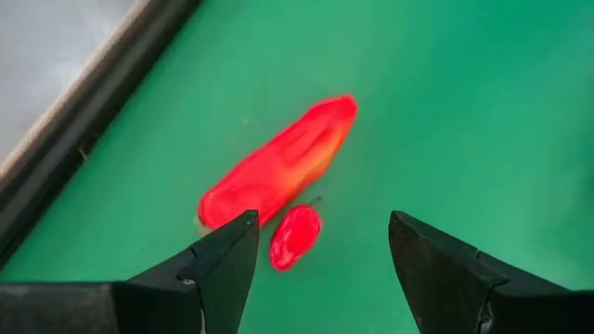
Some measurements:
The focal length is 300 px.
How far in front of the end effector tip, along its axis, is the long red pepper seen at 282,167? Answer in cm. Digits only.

4.6

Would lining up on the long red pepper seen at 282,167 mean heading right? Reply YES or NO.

NO

